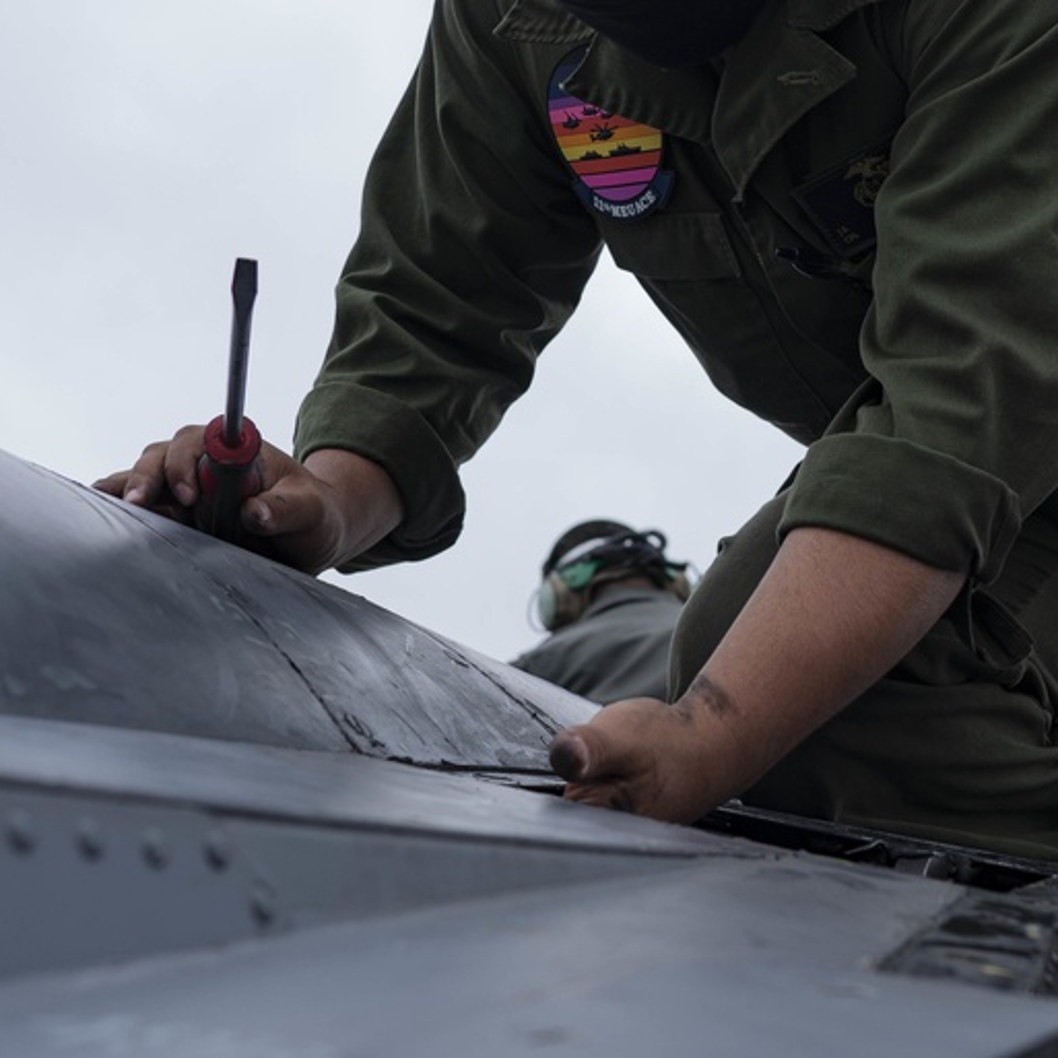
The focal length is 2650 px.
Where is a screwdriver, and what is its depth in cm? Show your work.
Location: (232, 421)
Endpoints: (219, 533), (250, 254)
Size in the image = √((250 − 219)² + (533 − 254)²) = 281 px
Real size ≈ 13.3 cm
Depth = focal length × real size / size in the image = 2650 × 13.3 / 281 = 125.4 cm
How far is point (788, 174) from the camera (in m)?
1.441
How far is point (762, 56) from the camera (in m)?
1.382
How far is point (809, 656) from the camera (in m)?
1.152
